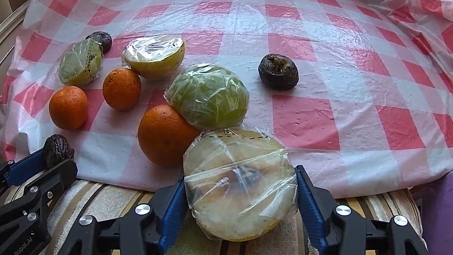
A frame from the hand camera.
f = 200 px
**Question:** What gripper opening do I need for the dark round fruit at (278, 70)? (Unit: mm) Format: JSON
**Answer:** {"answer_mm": 39}

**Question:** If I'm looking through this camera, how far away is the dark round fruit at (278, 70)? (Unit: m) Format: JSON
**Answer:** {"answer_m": 0.176}

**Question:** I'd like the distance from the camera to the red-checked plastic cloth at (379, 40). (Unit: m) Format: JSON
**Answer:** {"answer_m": 0.275}

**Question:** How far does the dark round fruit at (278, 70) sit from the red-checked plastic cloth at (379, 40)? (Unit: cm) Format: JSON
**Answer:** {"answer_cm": 24.3}

